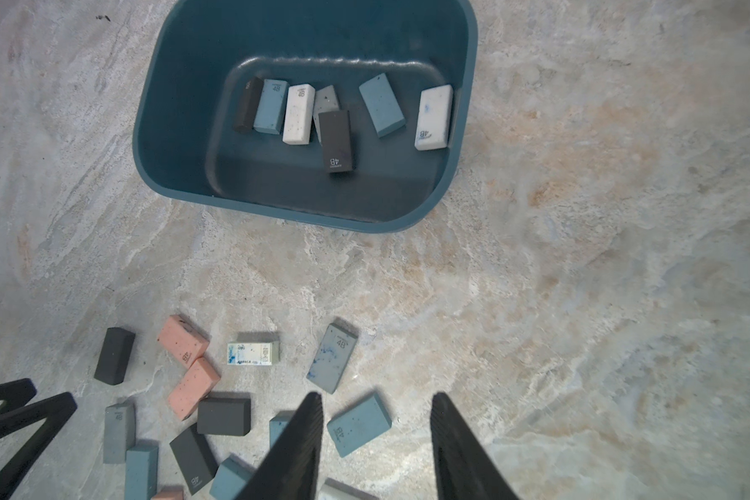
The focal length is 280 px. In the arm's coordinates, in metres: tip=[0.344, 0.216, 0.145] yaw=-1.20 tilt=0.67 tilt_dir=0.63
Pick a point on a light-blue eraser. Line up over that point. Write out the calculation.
Light-blue eraser: at (269, 119)
Going straight down, the gripper lands at: (414, 349)
Error right in the picture ≈ -0.125 m
Error up in the picture ≈ 0.184 m
Picture right, in the arm's axes = (cos(yaw), sin(yaw)) = (cos(-1.20), sin(-1.20)) = (0.362, -0.932)
Picture up, in the arm's axes = (-sin(yaw), cos(yaw)) = (0.932, 0.362)
Move = error right * picture right + error up * picture up = -0.125 * (0.362, -0.932) + 0.184 * (0.932, 0.362) = (0.126, 0.183) m
New position = tip + move = (0.344, 0.216) + (0.126, 0.183) = (0.470, 0.399) m
Distance to move = sqrt(0.126^2 + 0.183^2) = 0.222 m
Lined up already (within 0.02 m)? 0.222 >= 0.02, so no
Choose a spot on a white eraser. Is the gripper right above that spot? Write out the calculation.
White eraser: at (437, 96)
Going straight down, the gripper lands at: (414, 349)
Error right in the picture ≈ 0.023 m
Error up in the picture ≈ 0.182 m
Picture right, in the arm's axes = (cos(yaw), sin(yaw)) = (cos(-1.20), sin(-1.20)) = (0.362, -0.932)
Picture up, in the arm's axes = (-sin(yaw), cos(yaw)) = (0.932, 0.362)
Move = error right * picture right + error up * picture up = 0.023 * (0.362, -0.932) + 0.182 * (0.932, 0.362) = (0.178, 0.044) m
New position = tip + move = (0.344, 0.216) + (0.178, 0.044) = (0.522, 0.260) m
Distance to move = sqrt(0.178^2 + 0.044^2) = 0.183 m
Lined up (within 0.02 m)? 0.183 >= 0.02, so no
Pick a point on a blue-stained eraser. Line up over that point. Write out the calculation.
Blue-stained eraser: at (142, 456)
Going straight down, the gripper lands at: (414, 349)
Error right in the picture ≈ -0.235 m
Error up in the picture ≈ -0.091 m
Picture right, in the arm's axes = (cos(yaw), sin(yaw)) = (cos(-1.20), sin(-1.20)) = (0.362, -0.932)
Picture up, in the arm's axes = (-sin(yaw), cos(yaw)) = (0.932, 0.362)
Move = error right * picture right + error up * picture up = -0.235 * (0.362, -0.932) + (-0.091) * (0.932, 0.362) = (-0.170, 0.186) m
New position = tip + move = (0.344, 0.216) + (-0.170, 0.186) = (0.174, 0.402) m
Distance to move = sqrt((-0.170)^2 + 0.186^2) = 0.252 m
Lined up already (within 0.02 m)? 0.252 >= 0.02, so no
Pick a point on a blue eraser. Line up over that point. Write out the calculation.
Blue eraser: at (376, 90)
Going straight down, the gripper lands at: (414, 349)
Error right in the picture ≈ -0.026 m
Error up in the picture ≈ 0.197 m
Picture right, in the arm's axes = (cos(yaw), sin(yaw)) = (cos(-1.20), sin(-1.20)) = (0.362, -0.932)
Picture up, in the arm's axes = (-sin(yaw), cos(yaw)) = (0.932, 0.362)
Move = error right * picture right + error up * picture up = -0.026 * (0.362, -0.932) + 0.197 * (0.932, 0.362) = (0.174, 0.096) m
New position = tip + move = (0.344, 0.216) + (0.174, 0.096) = (0.518, 0.312) m
Distance to move = sqrt(0.174^2 + 0.096^2) = 0.199 m
Lined up already (within 0.02 m)? 0.199 >= 0.02, so no
